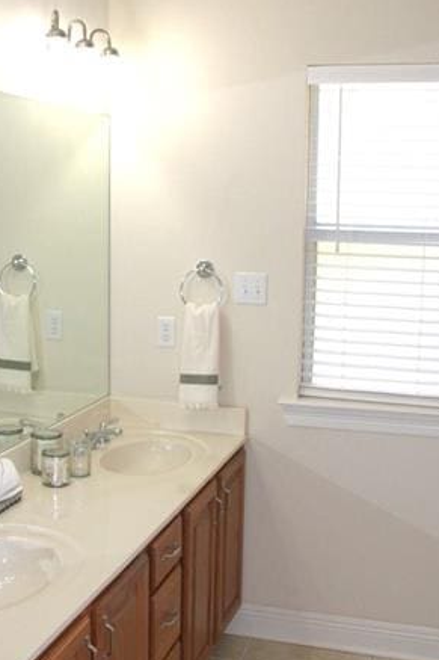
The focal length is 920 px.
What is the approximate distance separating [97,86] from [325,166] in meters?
0.86

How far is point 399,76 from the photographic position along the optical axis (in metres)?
3.10

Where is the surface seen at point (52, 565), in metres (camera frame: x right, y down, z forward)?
(-0.40, 0.57, 2.19)

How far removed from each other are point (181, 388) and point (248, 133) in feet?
3.07

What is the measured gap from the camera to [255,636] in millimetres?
3480

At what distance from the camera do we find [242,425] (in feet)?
11.0

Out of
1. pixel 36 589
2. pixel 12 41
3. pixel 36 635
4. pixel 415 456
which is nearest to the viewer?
pixel 36 635

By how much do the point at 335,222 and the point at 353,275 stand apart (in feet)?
0.65

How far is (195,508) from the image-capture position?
2.74 meters

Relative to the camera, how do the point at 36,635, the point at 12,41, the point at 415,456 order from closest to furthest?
1. the point at 36,635
2. the point at 12,41
3. the point at 415,456

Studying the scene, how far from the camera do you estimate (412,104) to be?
3.14 meters

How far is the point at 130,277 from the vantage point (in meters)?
3.43

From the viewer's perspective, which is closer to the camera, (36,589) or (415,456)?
(36,589)

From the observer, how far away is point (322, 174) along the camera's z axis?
3.25 metres

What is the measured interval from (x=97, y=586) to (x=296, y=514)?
4.85 feet

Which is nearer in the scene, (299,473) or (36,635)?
(36,635)

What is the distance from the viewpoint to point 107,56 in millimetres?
3187

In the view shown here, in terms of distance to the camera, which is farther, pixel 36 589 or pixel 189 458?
pixel 189 458

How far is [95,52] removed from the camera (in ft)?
10.3

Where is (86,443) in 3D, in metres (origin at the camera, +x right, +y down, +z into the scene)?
(-0.43, 0.36, 2.92)

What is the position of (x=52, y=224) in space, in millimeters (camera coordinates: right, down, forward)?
(-552, -348, 2990)

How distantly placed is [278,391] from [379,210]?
2.40ft

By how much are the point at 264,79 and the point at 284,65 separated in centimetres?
8
